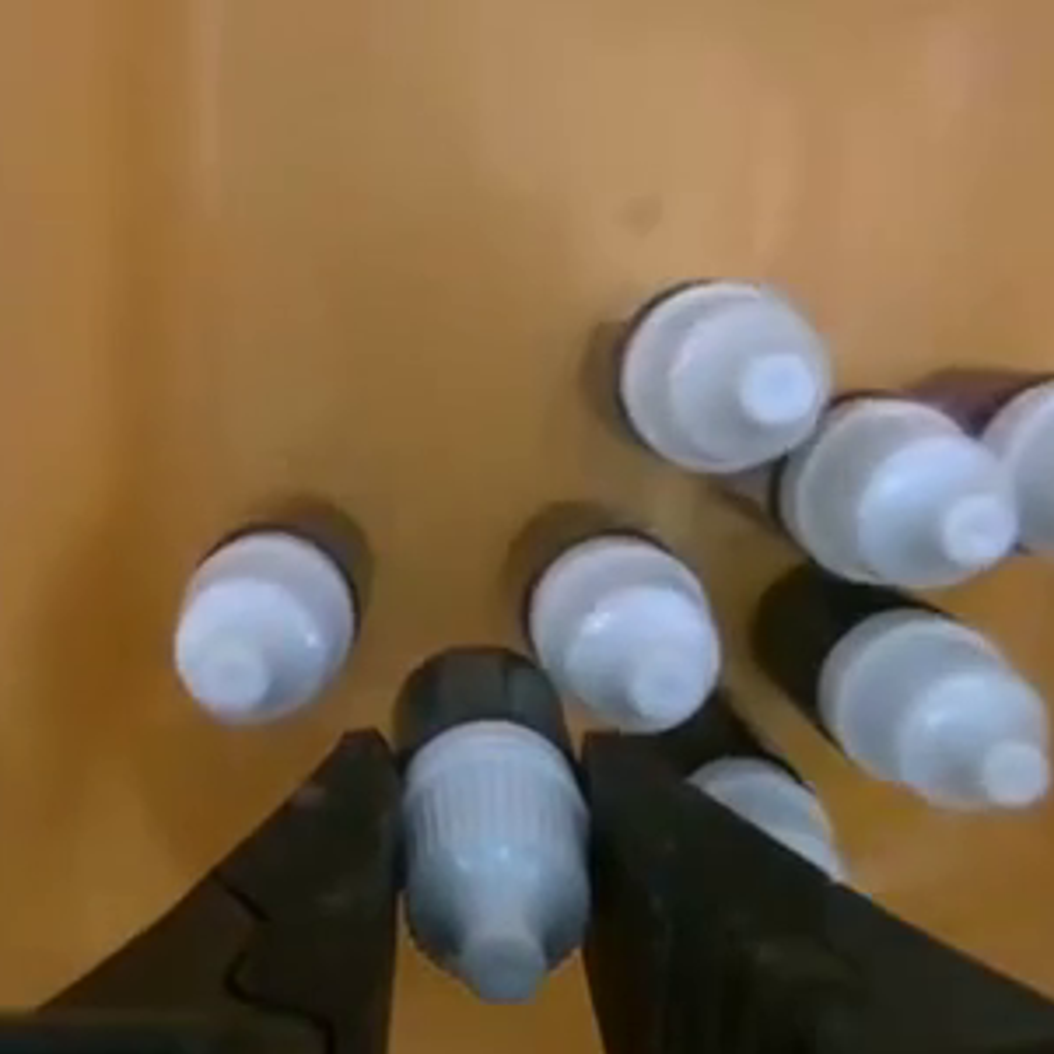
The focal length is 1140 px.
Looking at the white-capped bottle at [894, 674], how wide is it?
0.017 meters
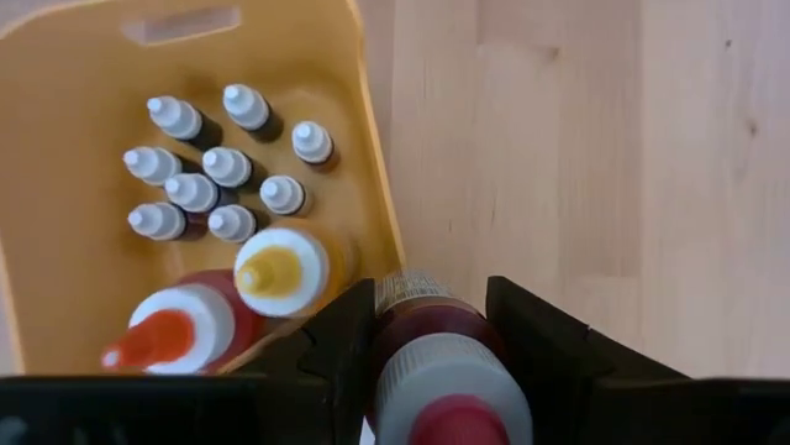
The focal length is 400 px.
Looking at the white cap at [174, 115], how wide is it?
0.016 meters
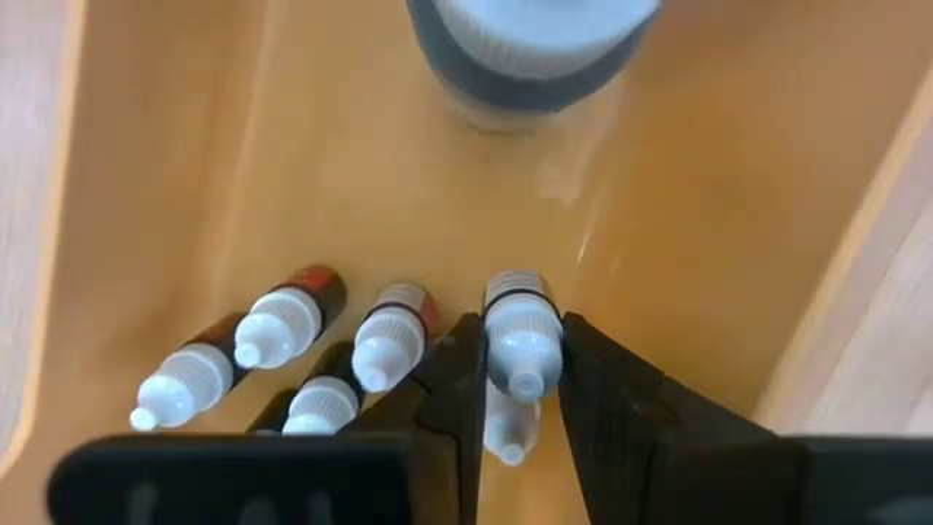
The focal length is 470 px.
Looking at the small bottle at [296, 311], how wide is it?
0.017 meters
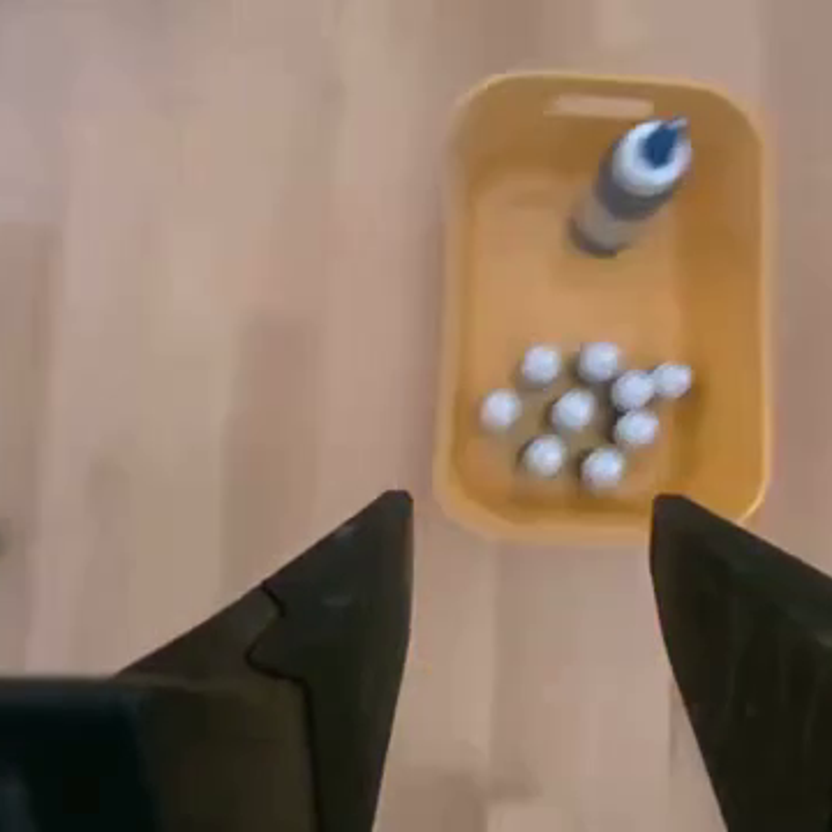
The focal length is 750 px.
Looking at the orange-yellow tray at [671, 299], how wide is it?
0.153 meters
